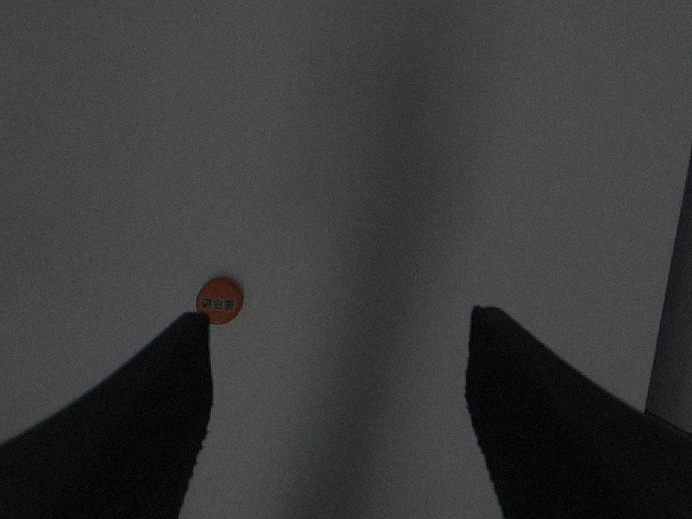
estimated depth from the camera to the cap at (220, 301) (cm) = 35.6
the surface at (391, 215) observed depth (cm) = 36.4
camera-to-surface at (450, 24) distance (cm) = 35.7
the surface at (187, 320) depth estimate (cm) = 11.0
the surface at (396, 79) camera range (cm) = 35.8
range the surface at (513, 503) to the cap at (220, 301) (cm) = 28.4
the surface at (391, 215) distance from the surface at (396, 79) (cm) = 9.2
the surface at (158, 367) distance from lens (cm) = 9.2
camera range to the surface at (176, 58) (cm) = 34.9
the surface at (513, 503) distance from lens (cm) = 9.7
